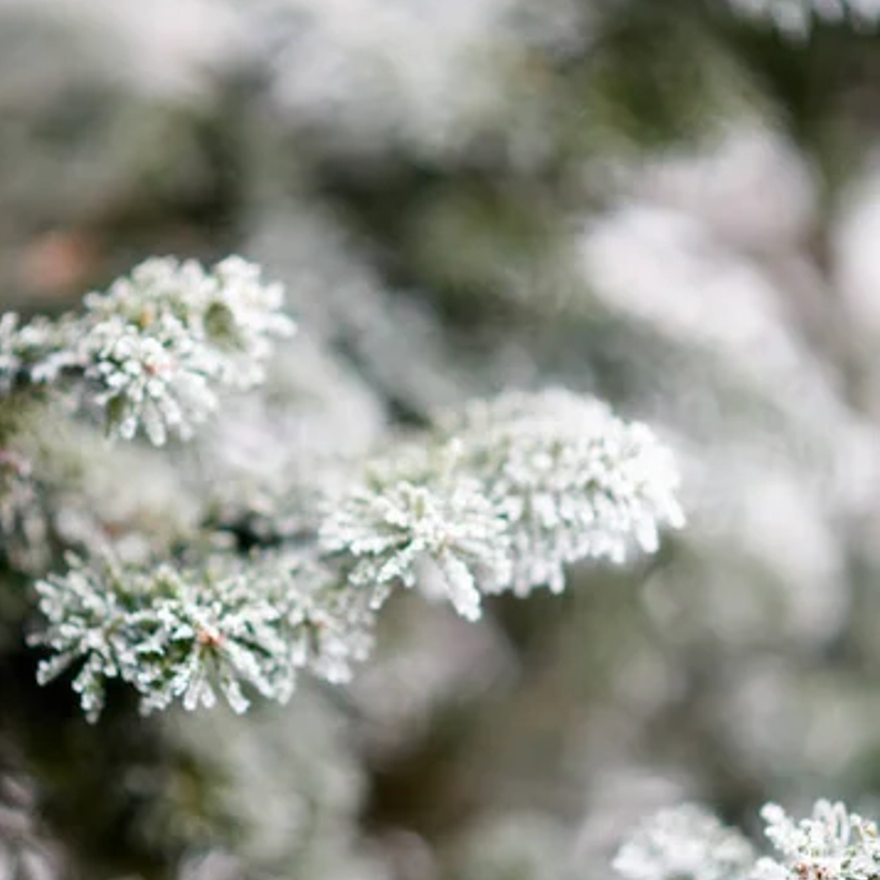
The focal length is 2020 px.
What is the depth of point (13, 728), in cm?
46.6
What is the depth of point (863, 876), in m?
0.342
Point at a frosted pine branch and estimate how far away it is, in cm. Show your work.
Location: (361, 545)
Edge pixels: (45, 674), (666, 452)
Apparent size = √((666 − 45)² + (674 − 452)²) = 659 px
Real size ≈ 12.0 cm
Depth = focal length × real size / apparent size = 2020 × 12.0 / 659 = 36.8 cm
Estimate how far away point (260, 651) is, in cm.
36.3
